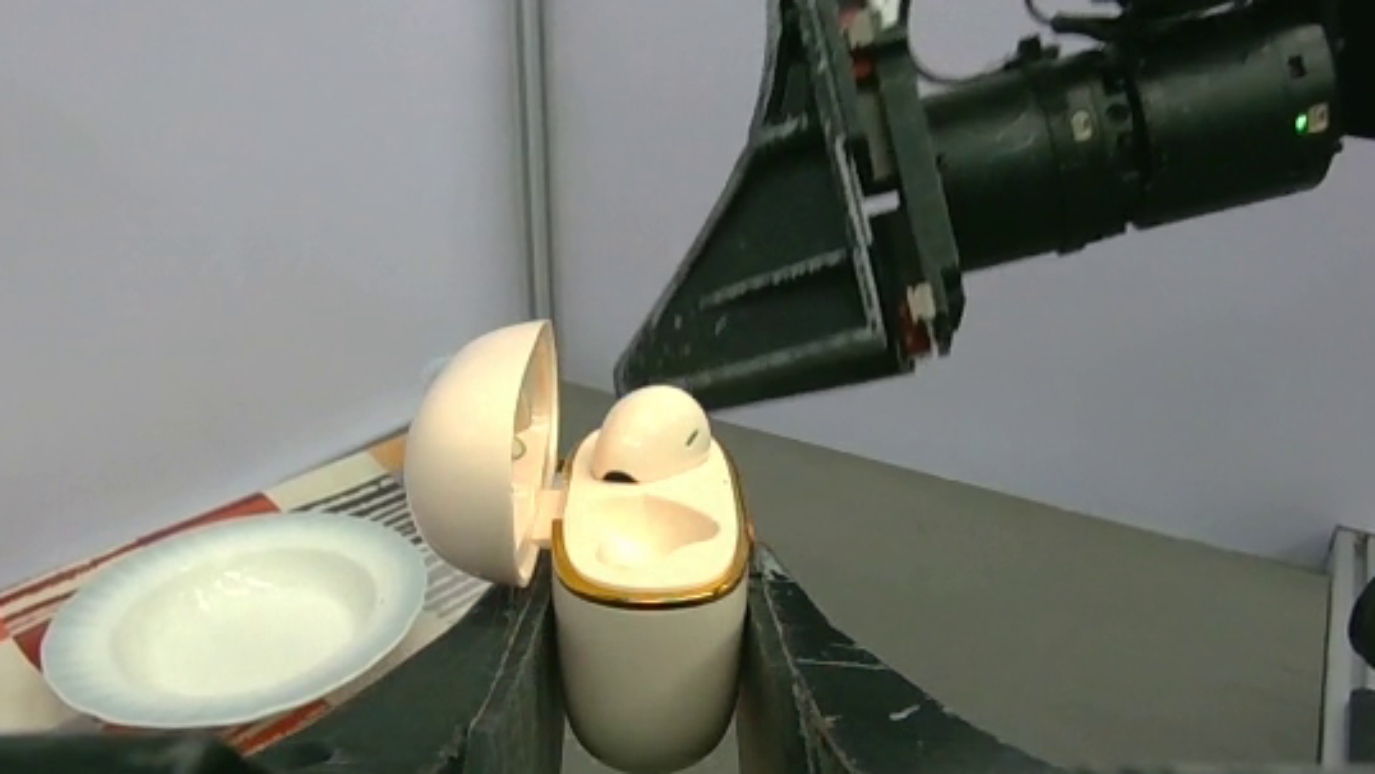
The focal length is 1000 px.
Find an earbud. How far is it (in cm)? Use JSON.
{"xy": [658, 427], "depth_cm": 12.8}
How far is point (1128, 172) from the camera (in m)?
0.277
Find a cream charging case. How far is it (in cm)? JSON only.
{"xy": [650, 555], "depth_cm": 11.1}
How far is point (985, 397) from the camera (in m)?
0.826
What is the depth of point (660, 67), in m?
0.884
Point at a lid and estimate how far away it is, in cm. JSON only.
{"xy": [481, 450], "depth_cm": 10.6}
